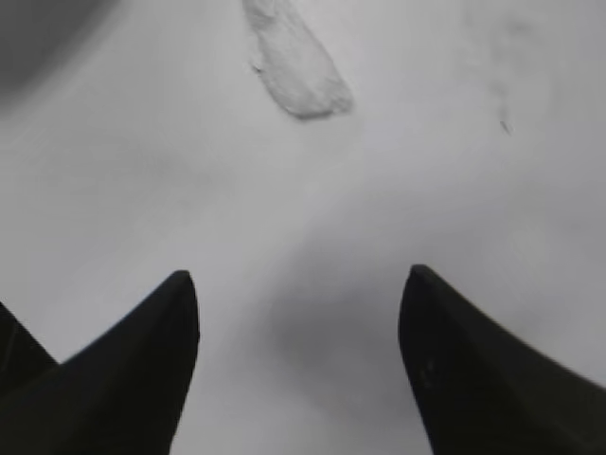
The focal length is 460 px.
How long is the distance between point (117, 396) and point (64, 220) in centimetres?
21.2

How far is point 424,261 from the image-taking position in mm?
241

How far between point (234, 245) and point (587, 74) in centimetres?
19.4

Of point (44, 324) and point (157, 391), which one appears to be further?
point (44, 324)

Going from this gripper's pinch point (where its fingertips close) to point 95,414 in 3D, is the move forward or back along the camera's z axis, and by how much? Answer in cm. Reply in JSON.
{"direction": "back", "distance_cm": 5.7}

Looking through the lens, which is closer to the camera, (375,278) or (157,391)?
(157,391)

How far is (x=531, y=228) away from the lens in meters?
0.234

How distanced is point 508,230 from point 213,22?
0.598 feet

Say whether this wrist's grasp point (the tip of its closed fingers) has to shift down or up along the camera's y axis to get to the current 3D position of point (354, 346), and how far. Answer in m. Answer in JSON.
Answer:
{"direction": "down", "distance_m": 0.047}

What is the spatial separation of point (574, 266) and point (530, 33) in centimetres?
11.6

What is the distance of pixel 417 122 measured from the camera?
0.233 meters

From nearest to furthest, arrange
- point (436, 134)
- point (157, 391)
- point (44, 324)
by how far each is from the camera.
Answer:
1. point (157, 391)
2. point (436, 134)
3. point (44, 324)

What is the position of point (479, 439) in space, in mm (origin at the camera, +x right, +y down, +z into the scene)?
(28, 37, 76)

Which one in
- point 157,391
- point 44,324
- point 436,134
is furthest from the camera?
point 44,324

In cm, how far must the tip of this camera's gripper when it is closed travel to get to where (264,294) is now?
13.2

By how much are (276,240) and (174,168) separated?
66mm

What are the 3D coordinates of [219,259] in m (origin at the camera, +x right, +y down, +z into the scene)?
(-0.046, 0.026, 0.250)

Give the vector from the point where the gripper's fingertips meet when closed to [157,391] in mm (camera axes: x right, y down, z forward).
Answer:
(-28, 10, -29)

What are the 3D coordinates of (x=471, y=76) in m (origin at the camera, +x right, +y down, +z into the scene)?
(0.081, -0.066, 0.229)

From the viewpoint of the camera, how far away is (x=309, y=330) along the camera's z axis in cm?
25.1

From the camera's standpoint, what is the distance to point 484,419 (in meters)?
0.074

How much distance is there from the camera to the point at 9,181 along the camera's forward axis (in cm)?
25.6

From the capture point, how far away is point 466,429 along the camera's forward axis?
0.082 m

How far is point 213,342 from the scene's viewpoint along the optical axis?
0.841 feet

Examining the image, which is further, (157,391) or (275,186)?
(275,186)

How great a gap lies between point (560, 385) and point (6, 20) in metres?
0.293

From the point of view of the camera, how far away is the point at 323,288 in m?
0.247
